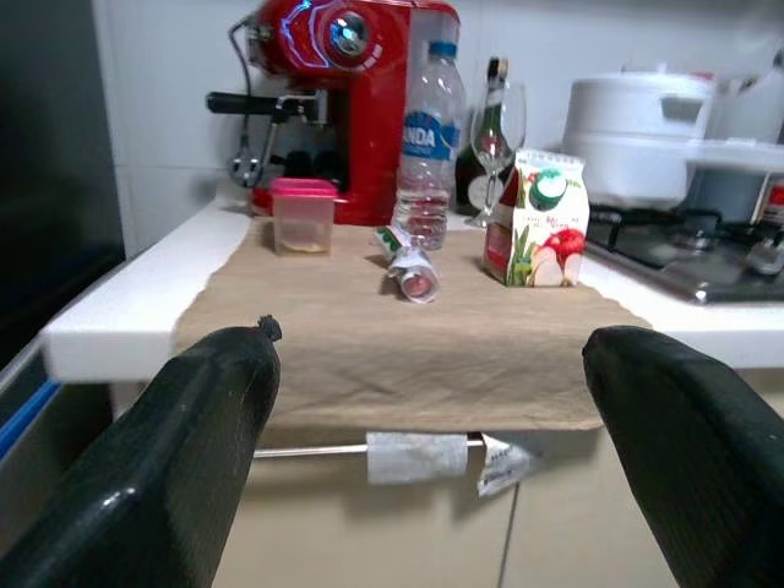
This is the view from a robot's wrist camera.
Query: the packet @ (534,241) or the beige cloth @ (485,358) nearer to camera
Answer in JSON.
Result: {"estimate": "beige cloth"}
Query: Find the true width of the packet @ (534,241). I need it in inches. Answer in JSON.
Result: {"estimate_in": 3.2}
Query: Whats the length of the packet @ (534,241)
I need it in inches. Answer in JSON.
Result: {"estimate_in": 4.5}
